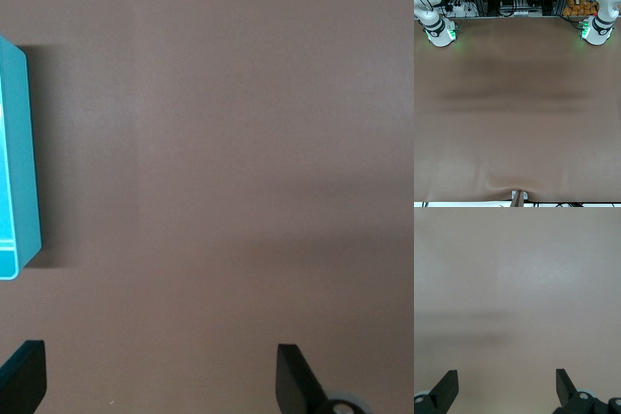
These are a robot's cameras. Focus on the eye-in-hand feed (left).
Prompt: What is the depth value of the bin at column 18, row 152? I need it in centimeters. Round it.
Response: 52 cm.

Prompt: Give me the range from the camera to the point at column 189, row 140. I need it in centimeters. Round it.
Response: 58 cm.

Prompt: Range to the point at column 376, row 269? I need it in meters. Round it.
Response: 0.61 m.

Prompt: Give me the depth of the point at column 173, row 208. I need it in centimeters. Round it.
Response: 59 cm.

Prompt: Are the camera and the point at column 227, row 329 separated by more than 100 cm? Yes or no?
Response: No.

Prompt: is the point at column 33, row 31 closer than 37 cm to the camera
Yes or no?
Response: No.

